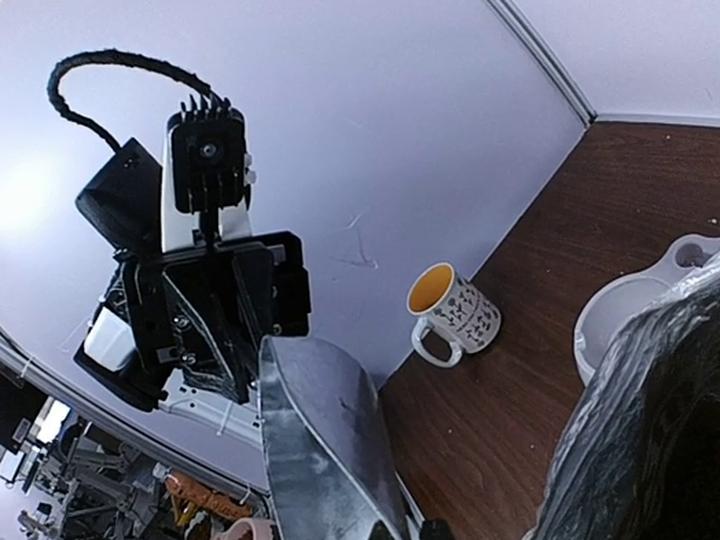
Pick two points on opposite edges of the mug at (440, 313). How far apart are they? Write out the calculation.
Real span ≈ 13.2 cm
Edge pixels: (413, 286), (477, 350)
Span in pixels = √((477 - 413)² + (350 - 286)²) = 91 px
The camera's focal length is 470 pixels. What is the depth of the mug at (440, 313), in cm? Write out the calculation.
Depth = focal length · real span / span in pixels = 470 · 13.2 / 91 = 68.2 cm
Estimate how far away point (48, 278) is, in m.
0.594
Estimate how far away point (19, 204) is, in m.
0.544
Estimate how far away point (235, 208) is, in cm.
23.1
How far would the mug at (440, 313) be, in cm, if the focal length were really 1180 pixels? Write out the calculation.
Depth = focal length · real span / span in pixels = 1180 · 13.2 / 91 = 171.2 cm
